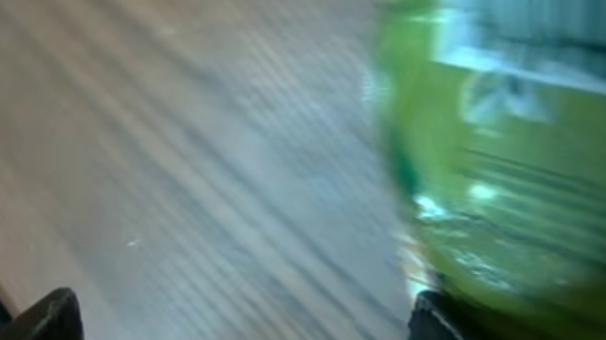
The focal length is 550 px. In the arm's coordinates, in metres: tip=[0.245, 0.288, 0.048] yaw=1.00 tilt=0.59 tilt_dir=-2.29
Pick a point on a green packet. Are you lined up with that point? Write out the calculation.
Green packet: pixel (579, 95)
Going straight down, the gripper lands at: (366, 192)
Offset right in the picture ≈ 0.041 m
Offset up in the picture ≈ 0.041 m
Picture right, in the arm's axes = (cos(yaw), sin(yaw)) = (cos(1.00), sin(1.00)) = (0.540, 0.841)
Picture up, in the arm's axes = (-sin(yaw), cos(yaw)) = (-0.841, 0.540)
Move = offset right × picture right + offset up × picture up = 0.041 × (0.540, 0.841) + 0.041 × (-0.841, 0.540) = (-0.012, 0.057) m
New position = tip + move = (0.245, 0.288) + (-0.012, 0.057) = (0.233, 0.345) m
Length of the move = √((-0.012)² + 0.057²) = 0.058 m
Lined up (within 0.02 m)? 0.058 ≥ 0.02, so no
